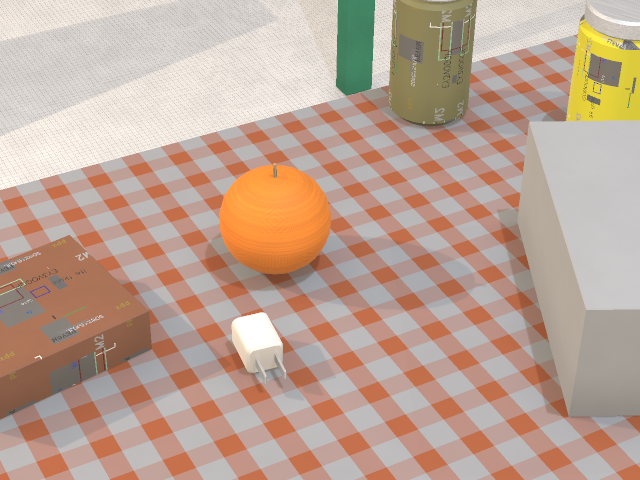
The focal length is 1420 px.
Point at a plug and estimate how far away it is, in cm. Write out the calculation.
Position in the image: (258, 344)
Endpoints: (241, 358), (279, 339)
Apparent span = √((279 − 241)² + (358 − 339)²) = 42 px
Physical span ≈ 2.7 cm
Depth = focal length × physical span / apparent span = 1420 × 2.7 / 42 = 91.3 cm
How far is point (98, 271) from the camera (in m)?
0.93
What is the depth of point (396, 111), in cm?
113.7
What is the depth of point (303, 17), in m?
2.73
